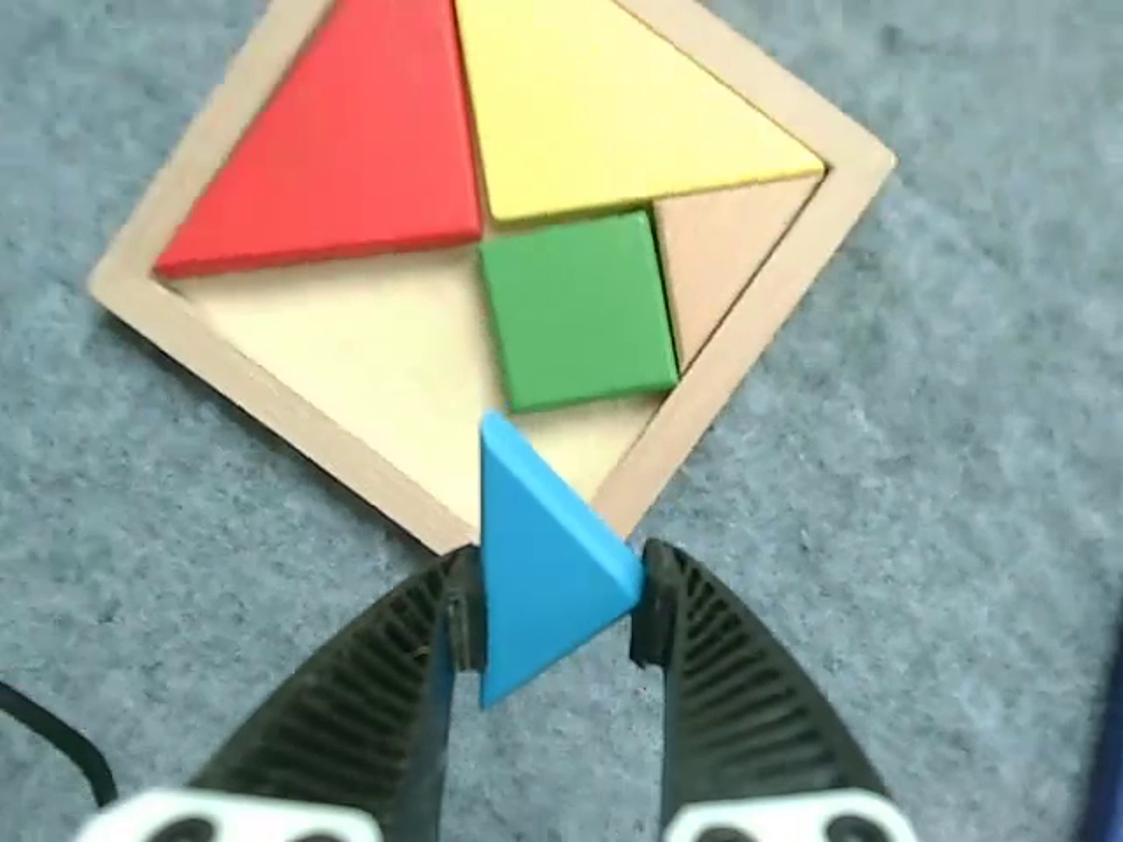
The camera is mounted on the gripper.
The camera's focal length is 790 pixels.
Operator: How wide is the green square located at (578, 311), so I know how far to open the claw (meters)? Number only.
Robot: 0.036
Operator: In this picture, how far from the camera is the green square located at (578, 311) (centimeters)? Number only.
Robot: 16.0
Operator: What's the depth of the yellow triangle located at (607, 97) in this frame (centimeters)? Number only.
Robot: 15.8
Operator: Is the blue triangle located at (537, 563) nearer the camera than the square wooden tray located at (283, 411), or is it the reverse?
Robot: blue triangle
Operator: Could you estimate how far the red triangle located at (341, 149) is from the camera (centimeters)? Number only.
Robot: 16.0
